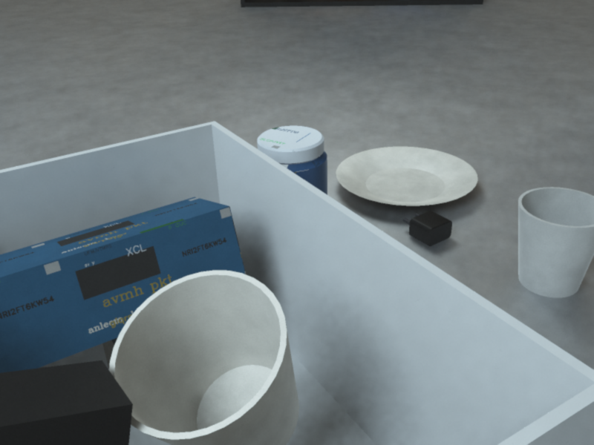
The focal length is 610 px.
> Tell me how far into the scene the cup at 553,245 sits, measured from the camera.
The cup at 553,245 sits about 539 mm away.
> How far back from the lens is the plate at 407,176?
I'd say 805 mm.
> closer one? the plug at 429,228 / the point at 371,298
It looks like the point at 371,298 is nearer.
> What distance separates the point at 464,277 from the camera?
About 607 mm from the camera.
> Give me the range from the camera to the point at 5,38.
The point at 5,38 sits about 1647 mm away.
